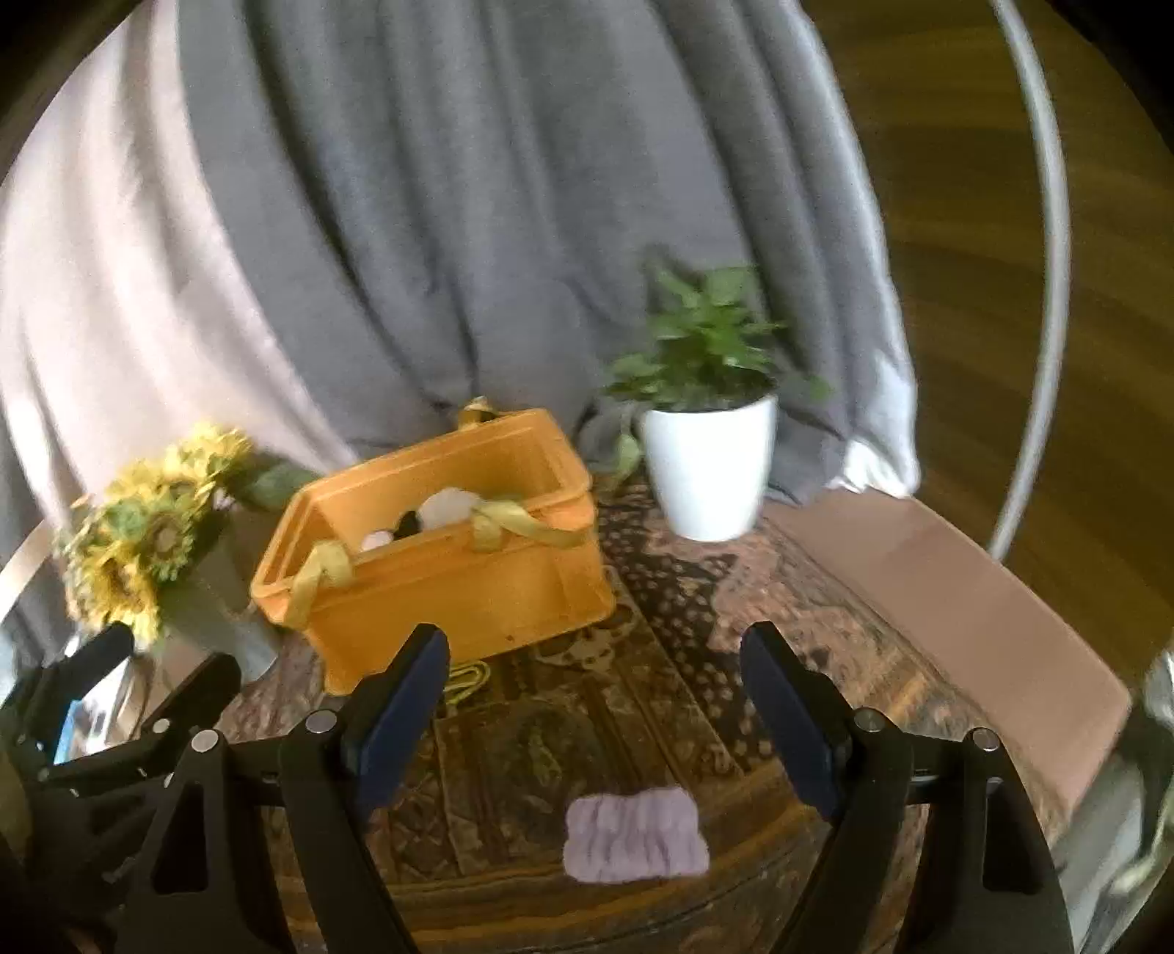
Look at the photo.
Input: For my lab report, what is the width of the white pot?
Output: 121 mm
